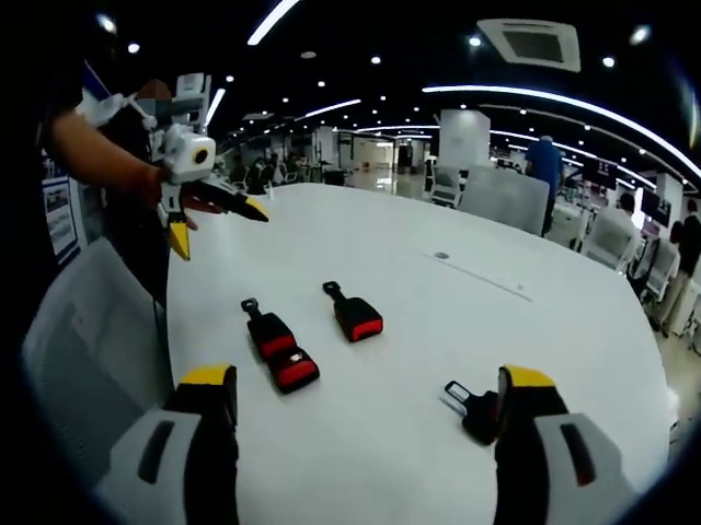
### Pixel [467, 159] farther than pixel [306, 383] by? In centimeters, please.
Behind pixel [306, 383], at a greater camera distance, sits pixel [467, 159], by 374.9 cm.

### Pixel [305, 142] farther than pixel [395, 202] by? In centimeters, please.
Behind pixel [395, 202], at a greater camera distance, sits pixel [305, 142], by 442.3 cm.

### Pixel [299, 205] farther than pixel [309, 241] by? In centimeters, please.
Behind pixel [309, 241], at a greater camera distance, sits pixel [299, 205], by 41.8 cm.

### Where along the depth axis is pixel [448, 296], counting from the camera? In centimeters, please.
The distance from the camera to pixel [448, 296] is 39.8 cm.

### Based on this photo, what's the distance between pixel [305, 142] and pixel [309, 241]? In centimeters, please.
The distance of pixel [305, 142] from pixel [309, 241] is about 610.2 cm.

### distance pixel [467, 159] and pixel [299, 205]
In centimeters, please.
From pixel [467, 159] to pixel [299, 205] it is 430.6 cm.

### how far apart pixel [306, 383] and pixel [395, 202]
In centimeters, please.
The segment joining pixel [306, 383] and pixel [395, 202] has a length of 103.8 cm.

